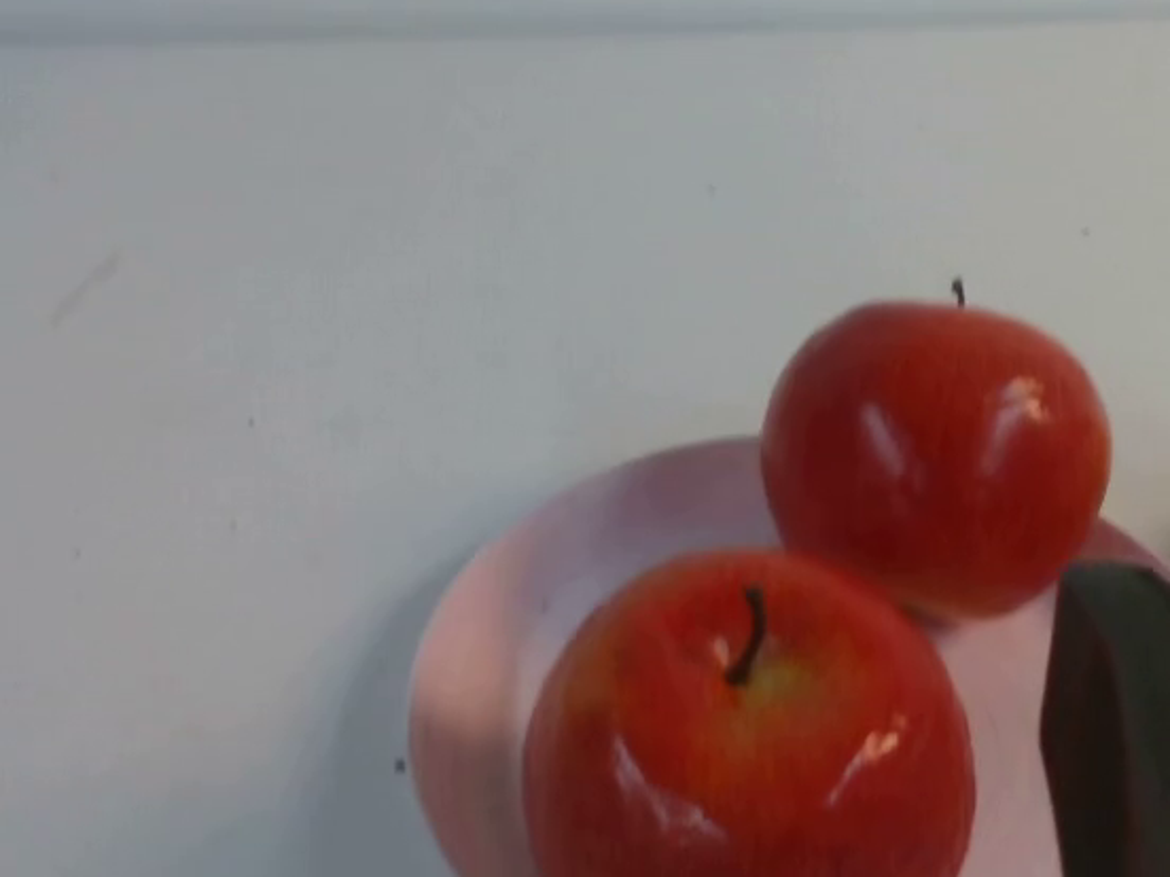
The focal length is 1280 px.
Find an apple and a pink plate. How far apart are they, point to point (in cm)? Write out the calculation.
Apple: at (747, 717), depth ≈ 20.3 cm
Pink plate: at (511, 611), depth ≈ 31.2 cm
Gap across the image ≈ 5.1 cm
Depth gap = 31.2 - 20.3 = 10.9 cm
Straight-line distance = √(gap across the image² + depth gap²) = √(5.1² + 10.9²) = 12.0 cm
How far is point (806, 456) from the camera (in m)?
0.280
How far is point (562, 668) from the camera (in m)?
0.222
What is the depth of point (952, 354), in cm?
27.0
